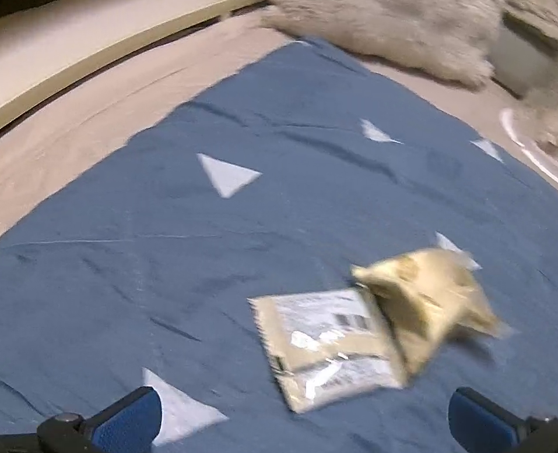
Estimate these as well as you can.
**Measure how far the surface at <113, 354> and the blue cloth located at <130, 272> are from each other.**
4.9 centimeters

